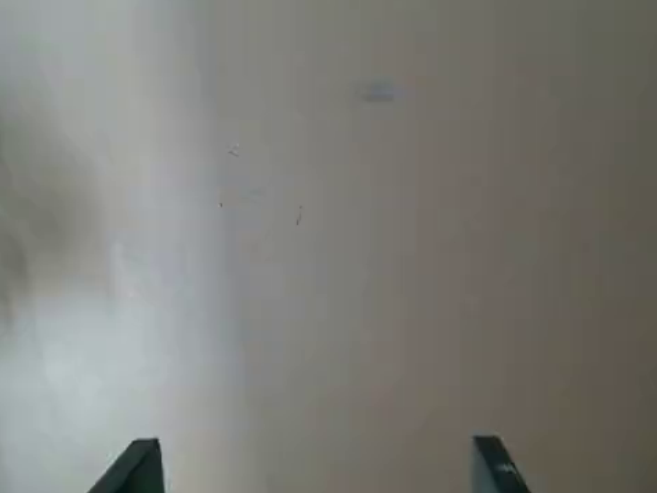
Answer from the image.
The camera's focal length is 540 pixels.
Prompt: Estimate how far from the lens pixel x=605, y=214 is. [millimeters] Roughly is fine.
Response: Around 550 millimeters.

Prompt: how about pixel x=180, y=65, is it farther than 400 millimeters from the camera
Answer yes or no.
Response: Yes.

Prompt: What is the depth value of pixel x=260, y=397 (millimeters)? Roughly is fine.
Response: Around 613 millimeters.

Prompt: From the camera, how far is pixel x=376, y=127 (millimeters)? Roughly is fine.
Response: Around 558 millimeters.

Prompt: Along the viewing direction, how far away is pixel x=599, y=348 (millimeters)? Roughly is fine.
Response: Around 570 millimeters.

